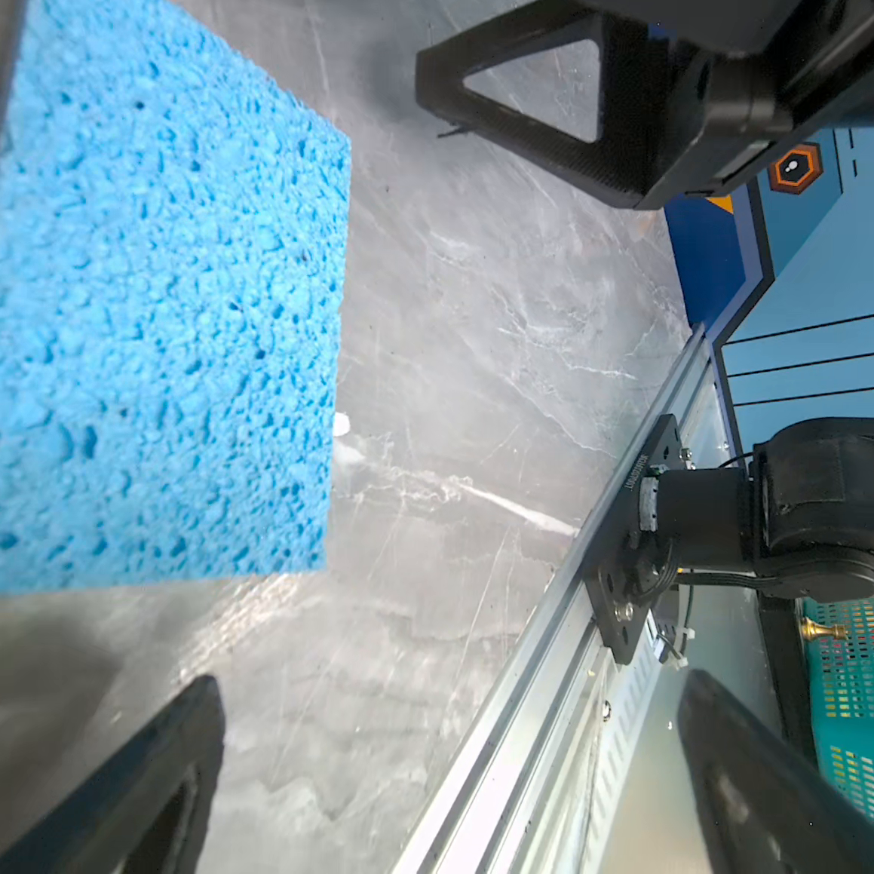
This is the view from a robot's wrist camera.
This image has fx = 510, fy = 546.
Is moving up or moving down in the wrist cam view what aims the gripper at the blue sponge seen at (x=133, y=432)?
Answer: up
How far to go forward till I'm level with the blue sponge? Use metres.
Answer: 0.033 m
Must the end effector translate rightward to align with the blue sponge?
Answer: no
